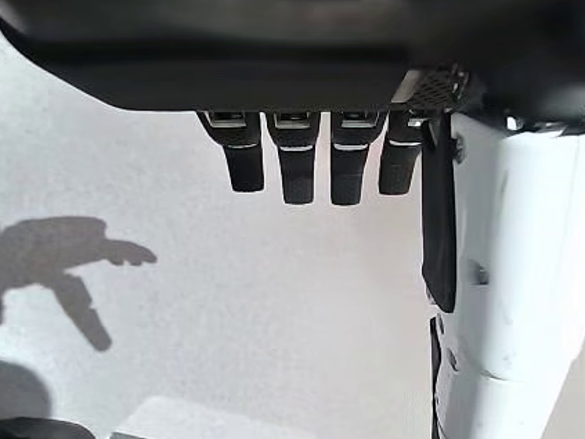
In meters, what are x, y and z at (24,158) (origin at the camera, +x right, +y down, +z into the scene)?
(-0.325, -0.073, 0.570)

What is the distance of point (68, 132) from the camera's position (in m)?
0.605

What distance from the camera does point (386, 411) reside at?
0.818 metres

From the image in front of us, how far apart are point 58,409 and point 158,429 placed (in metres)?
0.123

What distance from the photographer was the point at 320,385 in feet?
2.445

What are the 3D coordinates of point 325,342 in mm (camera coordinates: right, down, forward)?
(57, 216, 772)

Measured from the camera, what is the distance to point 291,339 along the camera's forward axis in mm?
732

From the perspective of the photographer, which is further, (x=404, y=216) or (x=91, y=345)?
(x=404, y=216)

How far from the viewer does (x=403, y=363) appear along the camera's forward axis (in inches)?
34.29

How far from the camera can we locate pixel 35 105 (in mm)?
592

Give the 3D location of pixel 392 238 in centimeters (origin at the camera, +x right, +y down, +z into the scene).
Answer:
(21.1, 4.2, 93.3)

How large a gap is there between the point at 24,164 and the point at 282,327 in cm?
42.4

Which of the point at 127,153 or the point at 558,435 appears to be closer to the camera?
the point at 127,153

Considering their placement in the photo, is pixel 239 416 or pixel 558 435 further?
pixel 558 435

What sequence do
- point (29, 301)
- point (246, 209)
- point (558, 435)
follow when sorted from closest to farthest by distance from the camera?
point (29, 301) < point (246, 209) < point (558, 435)

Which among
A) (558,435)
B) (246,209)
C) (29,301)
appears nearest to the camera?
(29,301)

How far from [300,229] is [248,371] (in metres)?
0.257

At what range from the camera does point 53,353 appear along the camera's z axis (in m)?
0.537

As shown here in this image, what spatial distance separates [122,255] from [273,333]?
26.0 centimetres

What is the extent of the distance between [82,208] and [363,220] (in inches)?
20.03

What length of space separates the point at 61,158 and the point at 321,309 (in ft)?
1.504

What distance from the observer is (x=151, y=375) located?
59.5 centimetres

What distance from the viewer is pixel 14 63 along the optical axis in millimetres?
594
